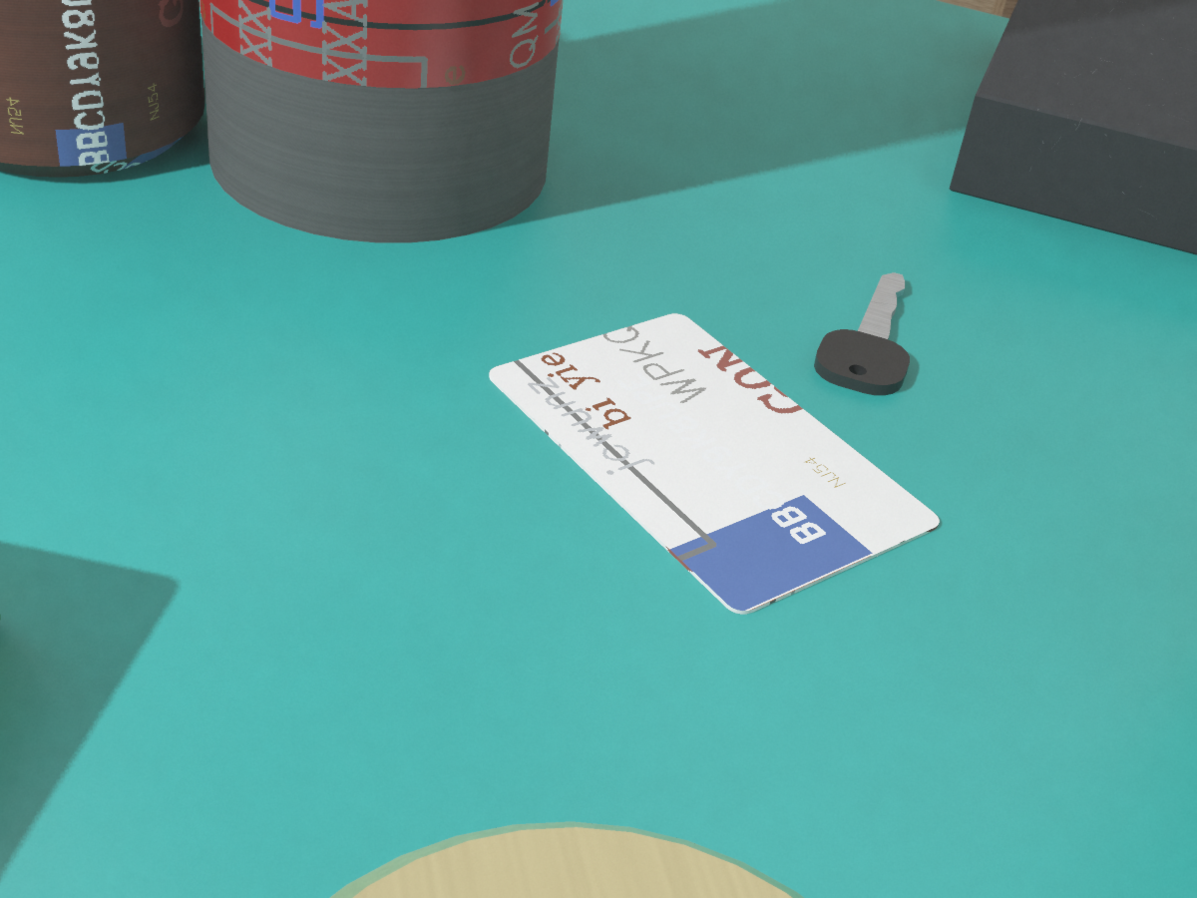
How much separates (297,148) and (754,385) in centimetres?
12.0

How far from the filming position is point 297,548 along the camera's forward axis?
10.48 inches

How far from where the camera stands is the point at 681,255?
0.37 meters

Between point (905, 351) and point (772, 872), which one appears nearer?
point (772, 872)

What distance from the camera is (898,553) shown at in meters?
0.28

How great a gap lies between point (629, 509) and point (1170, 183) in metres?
0.20

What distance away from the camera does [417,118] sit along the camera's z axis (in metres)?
0.34

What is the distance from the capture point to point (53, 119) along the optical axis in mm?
349

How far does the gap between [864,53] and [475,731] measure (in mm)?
325

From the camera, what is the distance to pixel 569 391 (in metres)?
0.31

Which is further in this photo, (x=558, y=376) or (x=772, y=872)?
(x=558, y=376)

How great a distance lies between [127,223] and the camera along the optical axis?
0.35 meters

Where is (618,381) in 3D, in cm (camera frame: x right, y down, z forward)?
(0.4, -1.5, 31.8)

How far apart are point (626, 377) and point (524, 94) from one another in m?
0.08

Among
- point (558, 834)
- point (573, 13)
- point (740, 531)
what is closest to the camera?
point (558, 834)

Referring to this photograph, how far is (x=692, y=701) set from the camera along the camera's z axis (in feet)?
0.81

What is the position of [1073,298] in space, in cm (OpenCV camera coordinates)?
(12.0, -3.8, 37.0)
